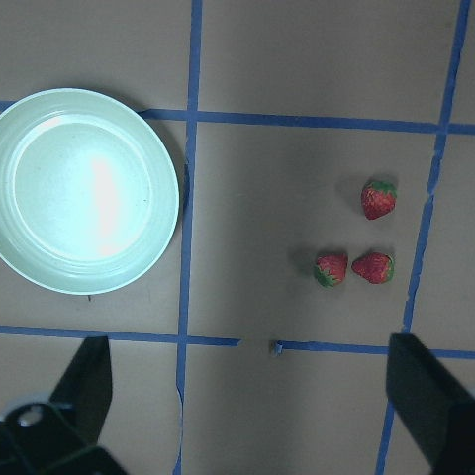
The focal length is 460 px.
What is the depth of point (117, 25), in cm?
41.7
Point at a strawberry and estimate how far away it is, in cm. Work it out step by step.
Location: (377, 195)
Opposite edges: (379, 181), (379, 217)
Size in pixels = 217 - 181 = 36 px
Actual size: about 3.3 cm
Distance from the camera = focal length * actual size / size in pixels = 460 * 3.3 / 36 = 42.2 cm
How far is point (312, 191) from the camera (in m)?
0.454
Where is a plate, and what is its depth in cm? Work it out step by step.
Location: (75, 182)
Opposite edges: (5, 261), (144, 122)
Size in pixels = sqrt((144 - 5)^2 + (261 - 122)^2) = 197 px
Actual size: about 19.5 cm
Distance from the camera = focal length * actual size / size in pixels = 460 * 19.5 / 197 = 45.5 cm
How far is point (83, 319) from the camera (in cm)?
49.8
